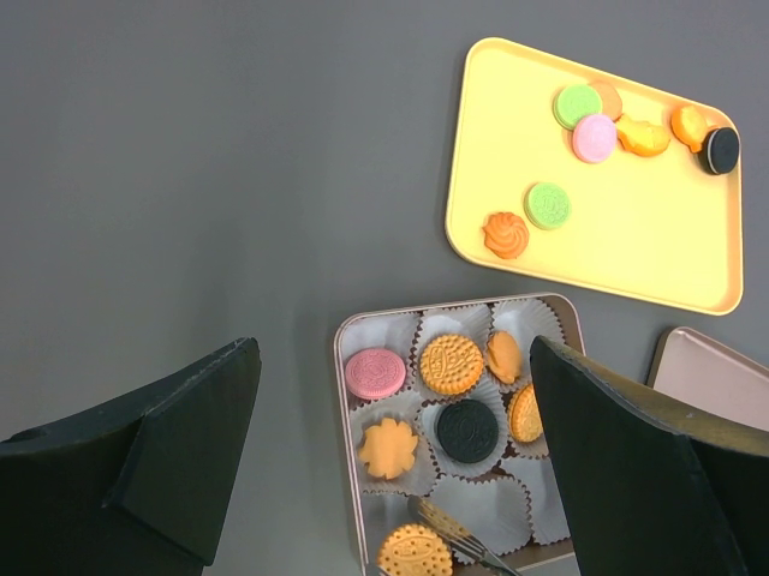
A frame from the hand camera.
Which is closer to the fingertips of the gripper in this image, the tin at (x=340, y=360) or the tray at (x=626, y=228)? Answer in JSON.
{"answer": "tin"}
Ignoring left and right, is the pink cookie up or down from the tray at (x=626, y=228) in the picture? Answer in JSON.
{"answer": "down"}
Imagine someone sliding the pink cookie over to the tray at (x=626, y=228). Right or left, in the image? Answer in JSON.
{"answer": "right"}
